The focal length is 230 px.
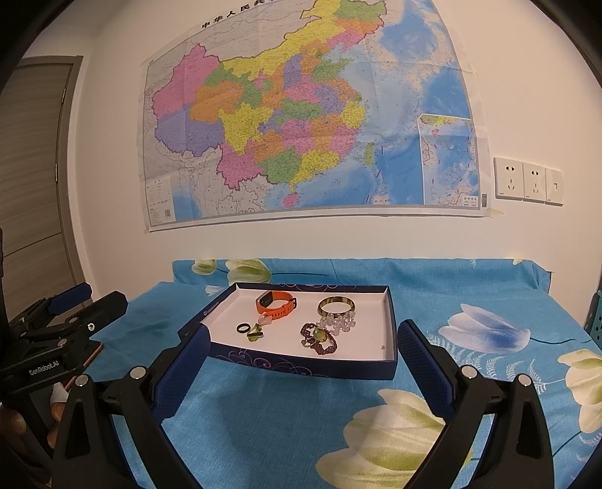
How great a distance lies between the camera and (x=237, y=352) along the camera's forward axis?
262mm

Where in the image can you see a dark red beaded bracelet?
(320,340)

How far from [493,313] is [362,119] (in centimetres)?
42.9

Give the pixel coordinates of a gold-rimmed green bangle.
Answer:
(336, 306)

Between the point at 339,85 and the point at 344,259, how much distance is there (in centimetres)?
37.4

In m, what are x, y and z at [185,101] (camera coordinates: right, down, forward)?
(-0.323, -0.438, 0.464)

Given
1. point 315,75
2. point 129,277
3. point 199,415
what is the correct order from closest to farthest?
point 199,415 → point 315,75 → point 129,277

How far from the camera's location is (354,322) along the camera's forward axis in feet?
1.10

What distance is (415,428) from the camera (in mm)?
152

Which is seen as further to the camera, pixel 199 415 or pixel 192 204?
pixel 192 204

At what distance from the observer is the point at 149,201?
60.1 centimetres

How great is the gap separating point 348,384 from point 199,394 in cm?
17.4

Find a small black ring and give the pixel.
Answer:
(243, 328)

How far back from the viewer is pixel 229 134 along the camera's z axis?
0.47 metres

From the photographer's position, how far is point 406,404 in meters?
0.18

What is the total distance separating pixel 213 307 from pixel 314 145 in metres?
0.37

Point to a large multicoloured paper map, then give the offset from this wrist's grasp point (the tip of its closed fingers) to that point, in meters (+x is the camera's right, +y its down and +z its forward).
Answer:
(301, 113), offset (-0.003, -0.341, 0.279)

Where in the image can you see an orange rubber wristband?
(277, 303)

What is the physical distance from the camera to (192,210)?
1.847ft

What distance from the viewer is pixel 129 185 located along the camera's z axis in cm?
61.4

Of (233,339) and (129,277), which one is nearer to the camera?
(233,339)

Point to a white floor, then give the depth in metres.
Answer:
[371, 340], 0.292 metres

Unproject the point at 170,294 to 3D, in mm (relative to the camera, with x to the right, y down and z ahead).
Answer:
(-316, 82, 484)
